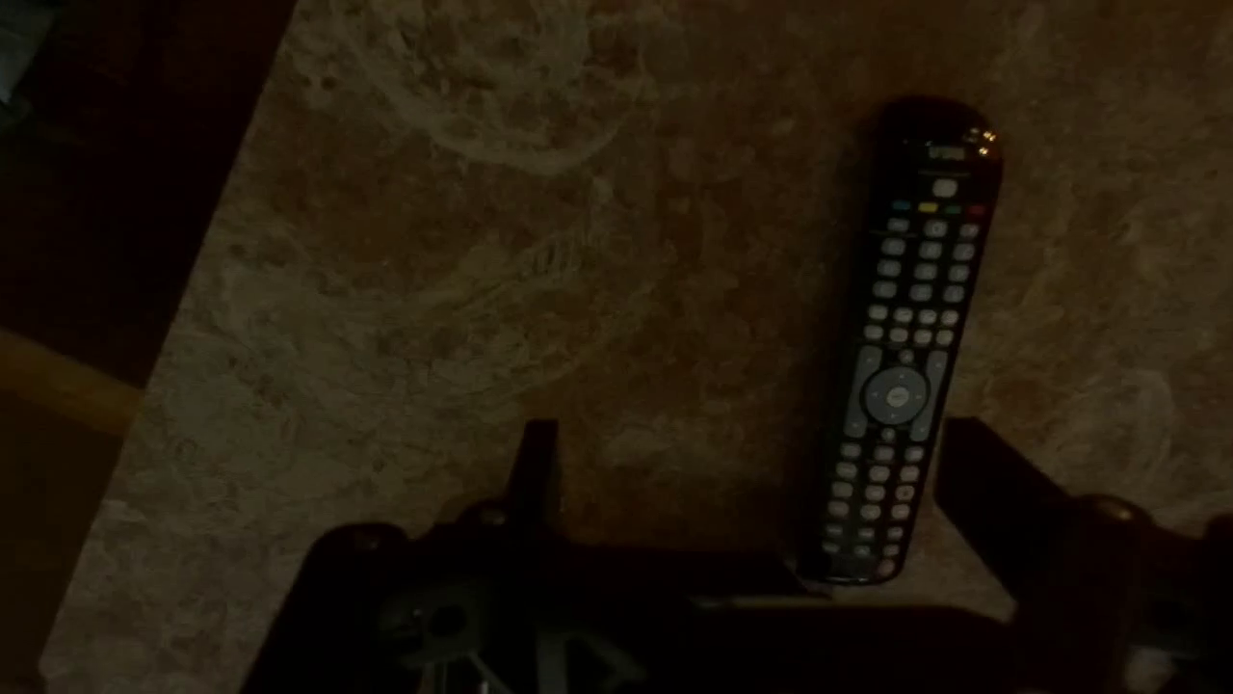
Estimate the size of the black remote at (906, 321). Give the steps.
Actual size ≈ 20.0 cm
Edges: (857, 583), (949, 101)
Size in pixels = √((949 − 857)² + (583 − 101)²) = 491 px
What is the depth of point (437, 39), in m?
0.267
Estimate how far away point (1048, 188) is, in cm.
29.3
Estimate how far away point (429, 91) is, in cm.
27.3
